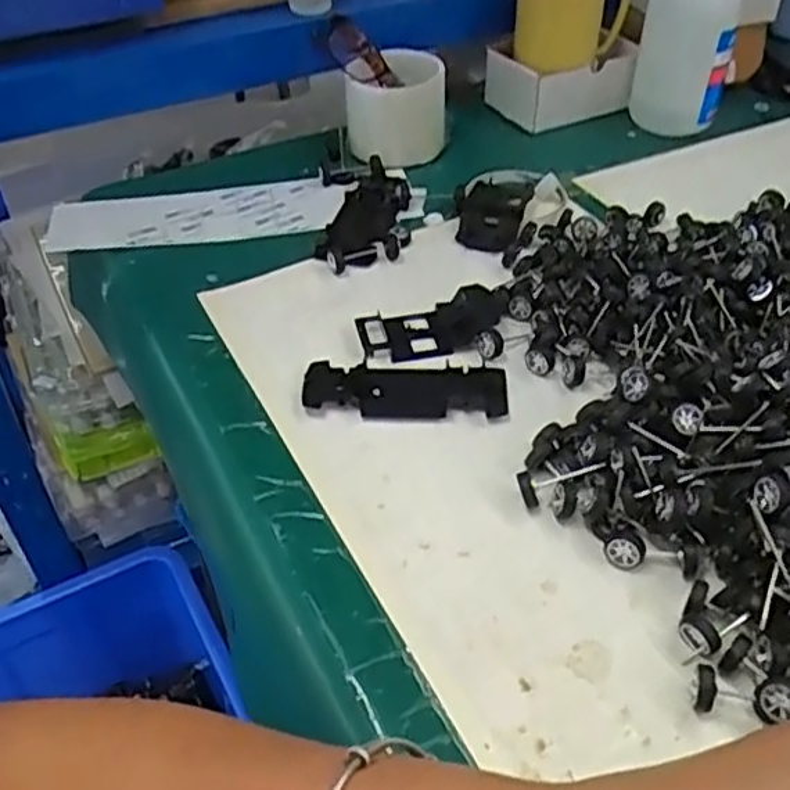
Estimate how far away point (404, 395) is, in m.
0.517
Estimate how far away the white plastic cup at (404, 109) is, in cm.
73.1
